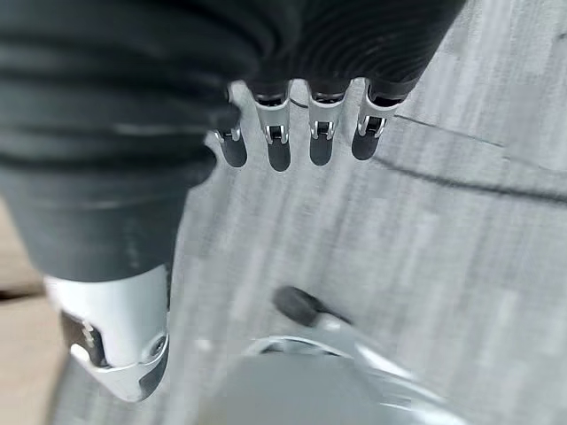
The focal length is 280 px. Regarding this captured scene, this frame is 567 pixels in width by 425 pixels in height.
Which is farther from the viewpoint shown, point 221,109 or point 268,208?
point 268,208

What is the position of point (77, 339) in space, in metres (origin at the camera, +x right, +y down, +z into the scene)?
(-0.047, 0.028, 0.069)

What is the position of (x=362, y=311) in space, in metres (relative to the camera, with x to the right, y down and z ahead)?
(0.195, 0.177, 0.581)

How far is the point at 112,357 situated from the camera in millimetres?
73

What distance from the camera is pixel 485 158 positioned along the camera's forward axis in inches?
22.79

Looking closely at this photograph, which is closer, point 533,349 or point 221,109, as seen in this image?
point 221,109

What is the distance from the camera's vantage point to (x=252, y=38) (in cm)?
5.4

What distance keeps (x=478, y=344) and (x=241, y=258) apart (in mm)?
512

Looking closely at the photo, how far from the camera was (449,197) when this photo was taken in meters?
0.578

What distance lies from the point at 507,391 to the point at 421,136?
542 mm

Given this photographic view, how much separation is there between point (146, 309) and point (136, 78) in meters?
0.053

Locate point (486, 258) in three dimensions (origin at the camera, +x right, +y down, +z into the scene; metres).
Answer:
(0.442, 0.066, 0.565)

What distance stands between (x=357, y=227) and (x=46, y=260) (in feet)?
1.908

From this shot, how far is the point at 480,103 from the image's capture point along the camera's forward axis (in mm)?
584

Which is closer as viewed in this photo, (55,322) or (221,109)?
(221,109)

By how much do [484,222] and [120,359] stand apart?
691 millimetres

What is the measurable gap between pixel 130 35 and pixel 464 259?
2.233ft

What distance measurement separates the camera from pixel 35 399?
61.4 centimetres

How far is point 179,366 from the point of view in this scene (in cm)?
61.8

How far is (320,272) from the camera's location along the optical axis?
59.2 cm

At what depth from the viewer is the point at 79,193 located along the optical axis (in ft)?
0.157
